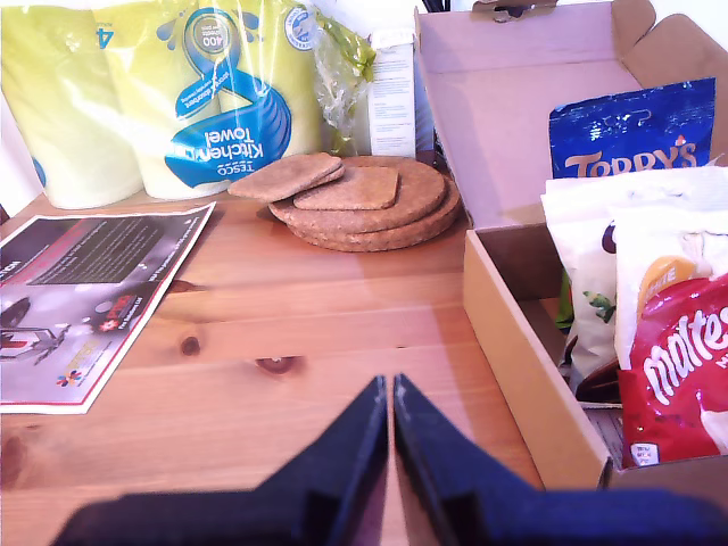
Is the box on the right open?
Yes, the box on the right is open.
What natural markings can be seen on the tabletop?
Wood grain and dark knots
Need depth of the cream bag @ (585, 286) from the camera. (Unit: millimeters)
~286 mm
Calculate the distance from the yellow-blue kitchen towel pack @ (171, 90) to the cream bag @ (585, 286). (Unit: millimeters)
~445 mm
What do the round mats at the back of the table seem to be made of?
Cork
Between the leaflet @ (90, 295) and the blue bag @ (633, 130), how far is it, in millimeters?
~433 mm
